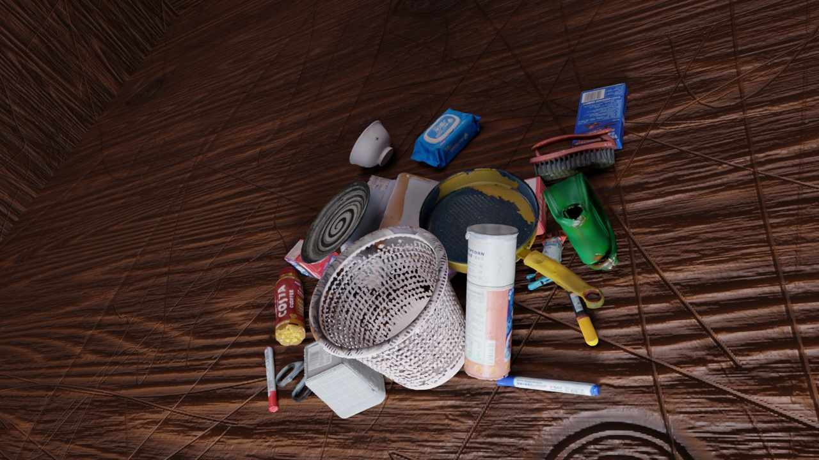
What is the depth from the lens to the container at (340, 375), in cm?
94.8
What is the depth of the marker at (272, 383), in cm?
109.2
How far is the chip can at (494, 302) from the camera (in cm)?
83.9
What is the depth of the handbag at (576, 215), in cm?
89.3
